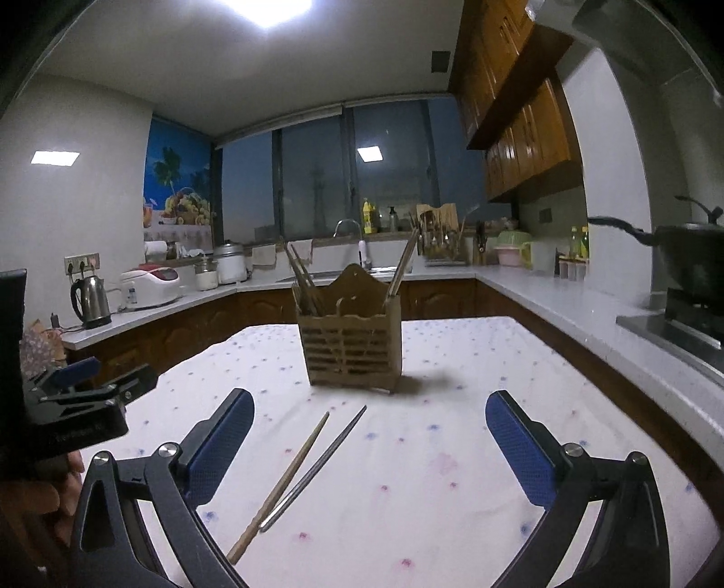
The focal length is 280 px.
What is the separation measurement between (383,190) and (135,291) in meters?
1.851

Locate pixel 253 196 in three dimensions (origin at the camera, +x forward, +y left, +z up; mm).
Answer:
(2235, 1041, 1036)

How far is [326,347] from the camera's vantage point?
414mm

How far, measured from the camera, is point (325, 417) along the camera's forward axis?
340mm

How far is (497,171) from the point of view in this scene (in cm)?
149.4

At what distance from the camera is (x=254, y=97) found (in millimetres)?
1601

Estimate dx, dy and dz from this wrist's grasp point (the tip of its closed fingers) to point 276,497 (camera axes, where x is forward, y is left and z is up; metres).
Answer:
(0.075, 0.086, -0.135)

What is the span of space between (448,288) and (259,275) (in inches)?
59.75

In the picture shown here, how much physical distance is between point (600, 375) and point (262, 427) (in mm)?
529

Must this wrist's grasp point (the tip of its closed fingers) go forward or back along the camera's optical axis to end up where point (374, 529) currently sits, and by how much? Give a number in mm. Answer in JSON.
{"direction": "forward", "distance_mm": 41}

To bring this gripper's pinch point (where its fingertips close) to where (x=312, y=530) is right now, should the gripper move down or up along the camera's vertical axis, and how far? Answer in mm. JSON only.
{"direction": "down", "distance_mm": 142}

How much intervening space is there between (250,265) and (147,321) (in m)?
1.302

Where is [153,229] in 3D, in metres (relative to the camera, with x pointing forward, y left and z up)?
(1.548, 1.593, 0.604)

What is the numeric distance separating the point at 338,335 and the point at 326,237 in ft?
6.271

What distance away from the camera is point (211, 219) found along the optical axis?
2.255 metres

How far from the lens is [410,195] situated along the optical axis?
6.652ft

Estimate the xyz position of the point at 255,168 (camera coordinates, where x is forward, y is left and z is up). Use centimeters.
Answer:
(218.0, 103.2, 130.2)

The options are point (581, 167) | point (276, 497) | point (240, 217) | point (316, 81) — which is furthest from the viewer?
point (240, 217)

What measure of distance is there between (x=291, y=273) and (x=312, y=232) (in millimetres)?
388

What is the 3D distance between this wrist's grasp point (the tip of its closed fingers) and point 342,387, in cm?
30.9

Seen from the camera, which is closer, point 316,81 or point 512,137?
point 512,137

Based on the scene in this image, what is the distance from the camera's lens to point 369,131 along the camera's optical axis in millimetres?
1985

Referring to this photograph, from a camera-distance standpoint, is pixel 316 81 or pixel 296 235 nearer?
pixel 316 81

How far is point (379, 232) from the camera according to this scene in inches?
79.01

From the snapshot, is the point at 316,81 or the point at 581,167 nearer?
the point at 581,167

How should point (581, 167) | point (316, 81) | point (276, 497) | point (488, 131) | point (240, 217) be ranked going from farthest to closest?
point (240, 217), point (316, 81), point (488, 131), point (581, 167), point (276, 497)

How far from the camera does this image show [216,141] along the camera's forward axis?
2119 mm
